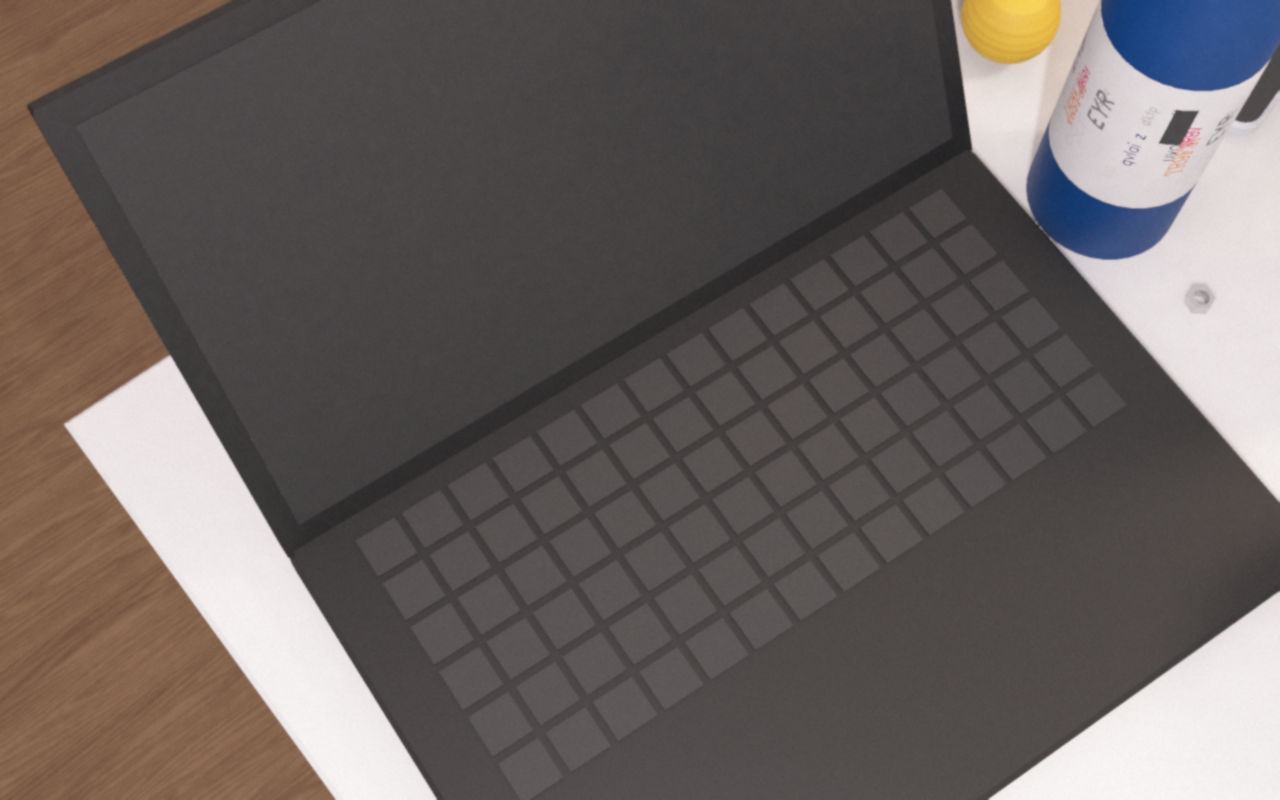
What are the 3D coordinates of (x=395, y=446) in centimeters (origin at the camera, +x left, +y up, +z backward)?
(8.6, -1.6, -60.5)

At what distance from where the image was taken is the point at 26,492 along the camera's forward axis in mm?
1353

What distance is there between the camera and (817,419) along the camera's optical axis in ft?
2.062

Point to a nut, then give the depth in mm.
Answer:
(1202,294), 665 mm

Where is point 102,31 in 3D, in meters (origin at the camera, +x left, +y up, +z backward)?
(0.481, 0.330, -1.535)

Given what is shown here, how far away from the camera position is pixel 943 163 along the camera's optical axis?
26.60 inches

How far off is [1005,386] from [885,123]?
0.358 ft

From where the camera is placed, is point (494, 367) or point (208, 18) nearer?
point (208, 18)

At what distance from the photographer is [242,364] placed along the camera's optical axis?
55.6 cm

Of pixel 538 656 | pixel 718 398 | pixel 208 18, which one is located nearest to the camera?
pixel 208 18

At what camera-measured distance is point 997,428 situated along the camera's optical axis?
0.628 metres

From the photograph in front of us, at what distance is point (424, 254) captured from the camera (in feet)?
1.875

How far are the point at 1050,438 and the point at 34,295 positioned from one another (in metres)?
1.036

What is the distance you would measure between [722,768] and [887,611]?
0.081m

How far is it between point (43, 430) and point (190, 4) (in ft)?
1.394

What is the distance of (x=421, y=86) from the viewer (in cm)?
54.0

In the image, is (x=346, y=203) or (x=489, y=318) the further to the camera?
(x=489, y=318)

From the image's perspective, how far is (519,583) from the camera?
0.601 meters
